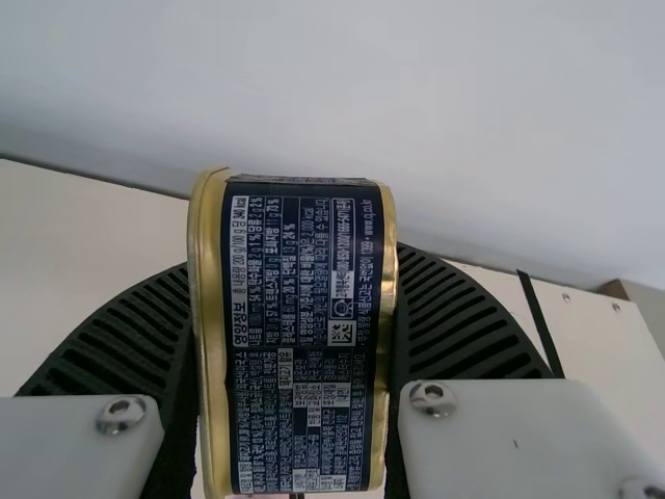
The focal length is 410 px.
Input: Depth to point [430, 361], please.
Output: Depth: 0.084m.
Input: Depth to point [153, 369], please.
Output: Depth: 0.082m.
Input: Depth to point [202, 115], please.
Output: Depth: 0.358m.
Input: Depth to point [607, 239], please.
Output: Depth: 0.572m.
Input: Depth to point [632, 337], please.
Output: Depth: 0.617m.
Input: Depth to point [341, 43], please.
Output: Depth: 0.309m.
